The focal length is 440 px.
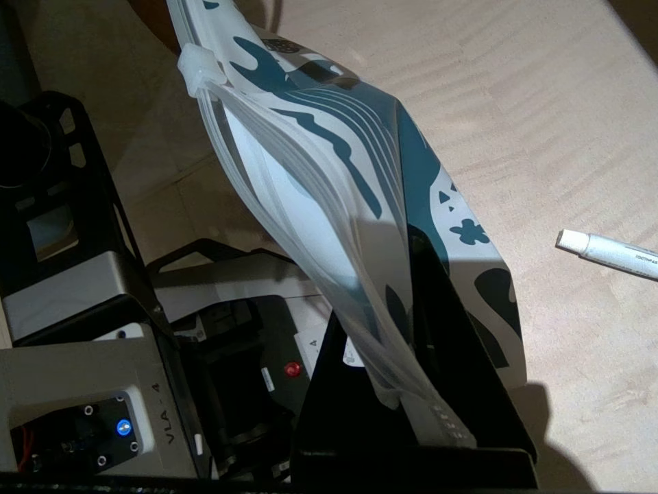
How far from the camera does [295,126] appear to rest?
0.079 m

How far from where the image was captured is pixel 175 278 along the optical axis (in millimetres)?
868

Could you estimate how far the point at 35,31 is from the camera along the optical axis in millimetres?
1448

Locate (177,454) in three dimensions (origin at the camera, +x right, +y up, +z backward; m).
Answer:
(-0.150, -0.207, -0.446)

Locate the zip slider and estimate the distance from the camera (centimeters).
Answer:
[195, 68], 8.8 centimeters

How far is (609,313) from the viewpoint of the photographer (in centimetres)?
21.6

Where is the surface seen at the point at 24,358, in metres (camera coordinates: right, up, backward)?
(-0.218, -0.080, -0.327)

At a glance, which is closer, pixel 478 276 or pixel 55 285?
pixel 478 276

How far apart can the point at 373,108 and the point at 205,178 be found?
1.149 m

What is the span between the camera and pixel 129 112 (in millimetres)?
1297

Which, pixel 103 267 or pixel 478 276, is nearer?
pixel 478 276

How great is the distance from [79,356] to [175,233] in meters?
0.839

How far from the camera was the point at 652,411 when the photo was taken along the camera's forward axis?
20.4cm

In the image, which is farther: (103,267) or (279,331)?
(279,331)

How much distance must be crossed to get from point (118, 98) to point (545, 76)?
52.80 inches

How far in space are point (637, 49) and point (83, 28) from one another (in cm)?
158.8

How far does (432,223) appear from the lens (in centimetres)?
11.9

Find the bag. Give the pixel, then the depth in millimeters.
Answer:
(336, 172), 78 millimeters

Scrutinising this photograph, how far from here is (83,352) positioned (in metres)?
0.386
